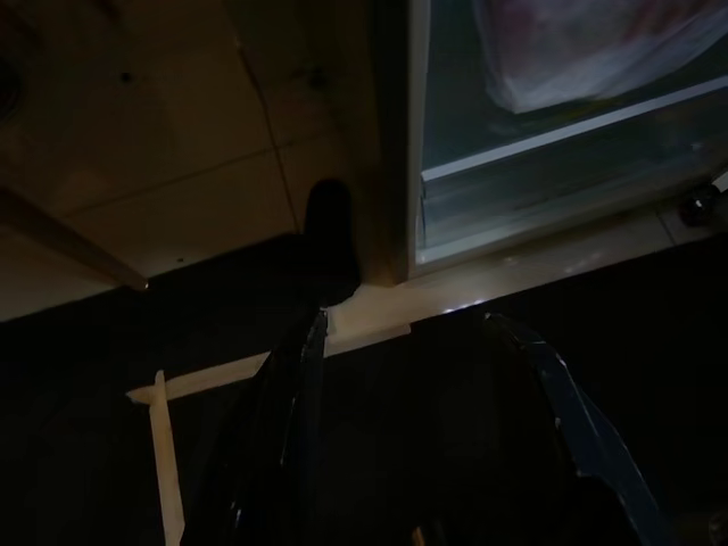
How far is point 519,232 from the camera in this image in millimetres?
743

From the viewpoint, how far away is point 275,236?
34.34 inches

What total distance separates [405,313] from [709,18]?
55.0cm

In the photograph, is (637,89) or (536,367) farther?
(637,89)

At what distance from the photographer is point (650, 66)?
0.514 meters

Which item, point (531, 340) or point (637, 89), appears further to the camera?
point (637, 89)

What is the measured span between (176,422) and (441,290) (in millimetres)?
504

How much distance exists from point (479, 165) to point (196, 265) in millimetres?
575

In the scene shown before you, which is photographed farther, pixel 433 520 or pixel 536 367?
pixel 433 520

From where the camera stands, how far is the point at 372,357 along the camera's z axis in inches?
30.94

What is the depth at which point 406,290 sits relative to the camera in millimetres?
816

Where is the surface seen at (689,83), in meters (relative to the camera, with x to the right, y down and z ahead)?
(0.370, -0.215, 0.530)

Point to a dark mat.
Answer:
[479, 397]

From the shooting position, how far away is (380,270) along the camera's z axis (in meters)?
0.832

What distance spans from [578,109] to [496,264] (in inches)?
13.37

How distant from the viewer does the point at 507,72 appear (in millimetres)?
510

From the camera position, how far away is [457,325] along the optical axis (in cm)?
79.0

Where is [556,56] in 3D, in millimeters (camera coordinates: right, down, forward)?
(203, -230, 496)
